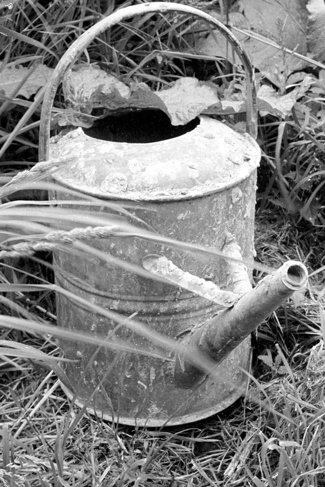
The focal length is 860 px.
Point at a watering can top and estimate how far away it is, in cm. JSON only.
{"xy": [157, 163], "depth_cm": 82.8}
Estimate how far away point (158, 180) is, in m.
0.818
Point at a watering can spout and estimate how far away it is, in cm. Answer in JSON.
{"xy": [235, 323], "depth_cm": 75.6}
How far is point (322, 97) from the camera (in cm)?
109.8
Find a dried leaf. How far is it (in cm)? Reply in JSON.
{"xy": [101, 94], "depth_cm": 93.1}
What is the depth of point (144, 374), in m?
0.882
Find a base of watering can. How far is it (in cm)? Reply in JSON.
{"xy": [159, 422], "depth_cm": 89.3}
